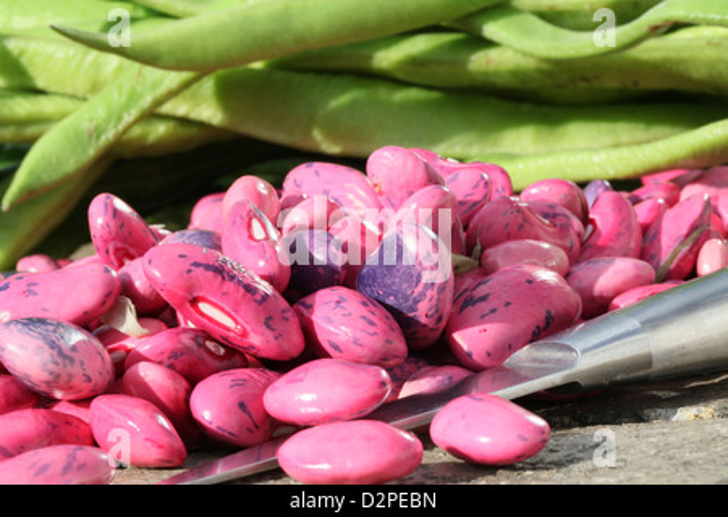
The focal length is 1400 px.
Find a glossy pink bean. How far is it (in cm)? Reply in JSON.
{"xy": [225, 301], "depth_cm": 17.4}
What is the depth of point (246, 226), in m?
0.19
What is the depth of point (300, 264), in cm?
19.2
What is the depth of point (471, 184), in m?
0.22
